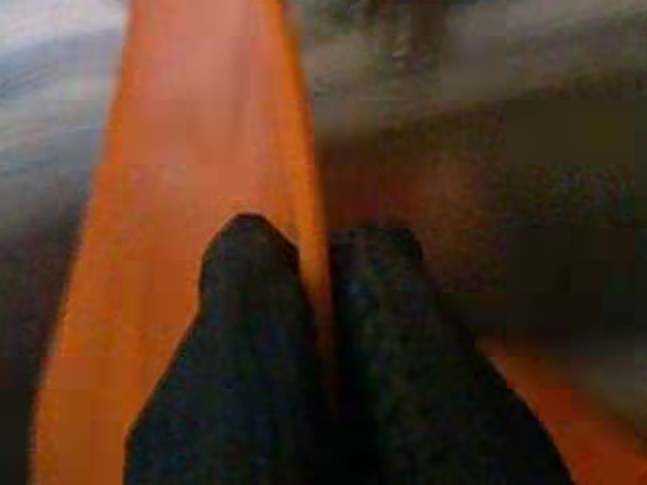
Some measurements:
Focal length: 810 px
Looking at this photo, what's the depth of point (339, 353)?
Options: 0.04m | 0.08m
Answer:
0.08m
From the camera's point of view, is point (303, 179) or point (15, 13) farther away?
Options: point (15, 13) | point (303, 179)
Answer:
point (15, 13)
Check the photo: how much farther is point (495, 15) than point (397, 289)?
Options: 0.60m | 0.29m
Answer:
0.29m
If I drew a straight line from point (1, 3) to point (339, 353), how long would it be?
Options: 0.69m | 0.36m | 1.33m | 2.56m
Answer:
0.36m
